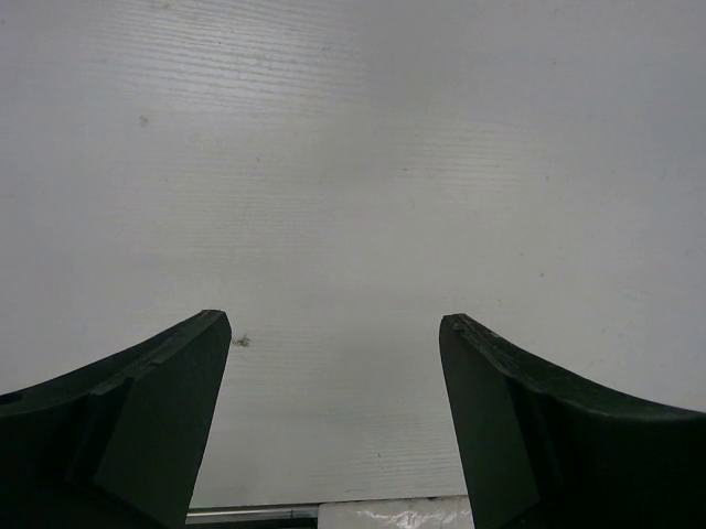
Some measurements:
When the surface at x=109, y=63 and the surface at x=520, y=310 are compared by distance to the camera, the closer is the surface at x=109, y=63.
From the lens, the white table near x=354, y=165 is about 296 mm away.
The surface at x=530, y=131 is at a depth of 308 mm.
From where the picture was taken, the surface at x=513, y=508 is about 84 mm away.
